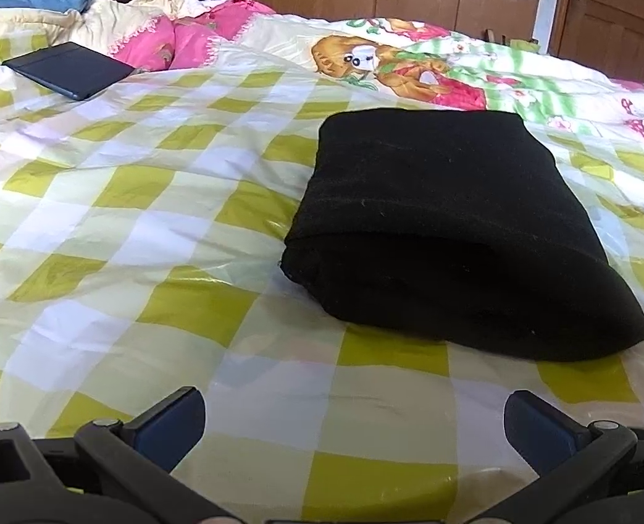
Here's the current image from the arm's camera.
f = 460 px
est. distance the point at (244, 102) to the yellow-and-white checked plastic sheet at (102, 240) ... 30.1 centimeters.
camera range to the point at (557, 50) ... 243.3 centimeters.
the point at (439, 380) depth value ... 20.9 centimeters.
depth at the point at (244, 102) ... 53.8 centimeters.
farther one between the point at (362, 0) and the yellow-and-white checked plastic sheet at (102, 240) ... The point at (362, 0).
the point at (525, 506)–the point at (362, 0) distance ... 245.2 centimeters.
